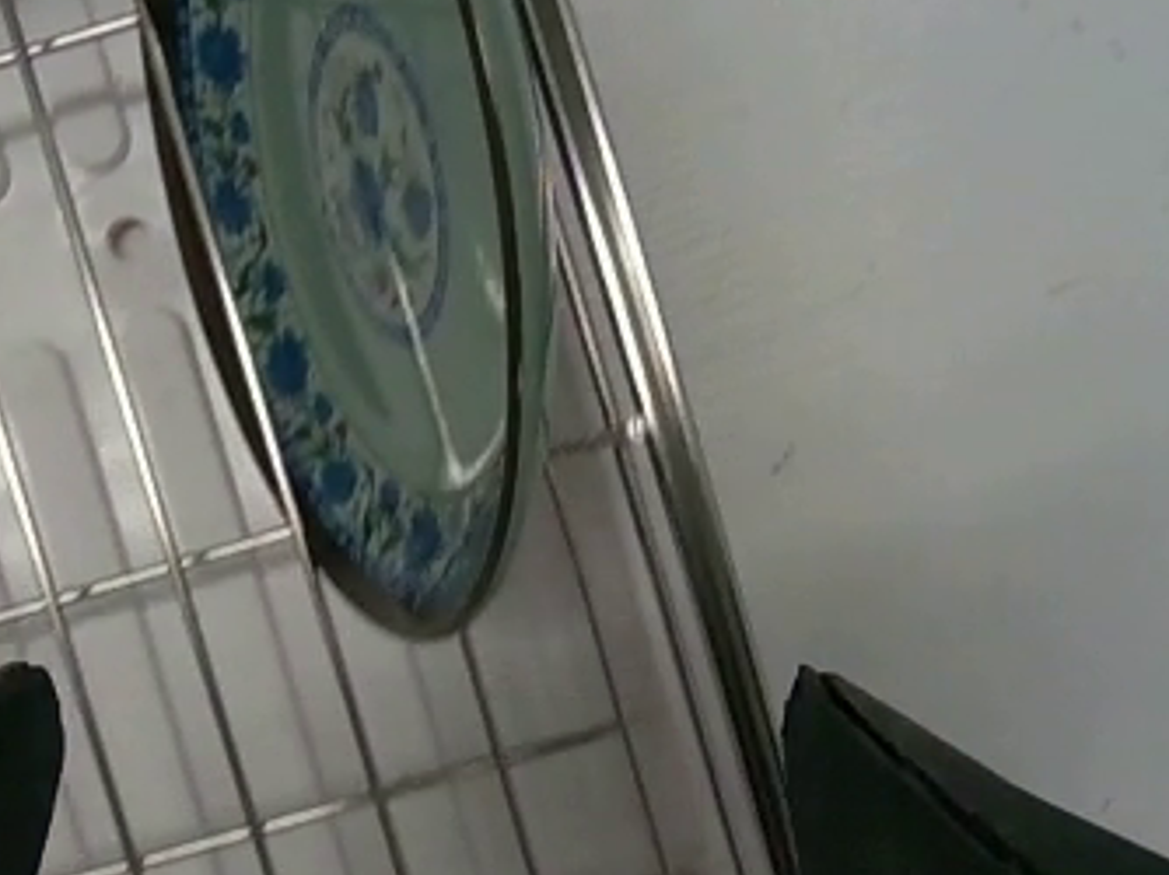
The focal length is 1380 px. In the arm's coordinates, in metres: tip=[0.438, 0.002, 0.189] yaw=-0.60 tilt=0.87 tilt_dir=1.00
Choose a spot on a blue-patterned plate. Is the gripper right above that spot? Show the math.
Blue-patterned plate: pixel (358, 148)
Going straight down, the gripper lands at: (448, 652)
Error right in the image ≈ -0.017 m
Error up in the image ≈ 0.081 m
Image right, in the arm's axes = (cos(yaw), sin(yaw)) = (cos(-0.60), sin(-0.60)) = (0.825, -0.565)
Image up, in the arm's axes = (-sin(yaw), cos(yaw)) = (0.565, 0.825)
Move = error right × image right + error up × image up = -0.017 × (0.825, -0.565) + 0.081 × (0.565, 0.825) = (0.032, 0.076) m
Goal = tip + move = (0.438, 0.002) + (0.032, 0.076) = (0.470, 0.078) m
Distance to move = √(0.032² + 0.076²) = 0.082 m
Lined up (within 0.02 m)? 0.082 ≥ 0.02, so no
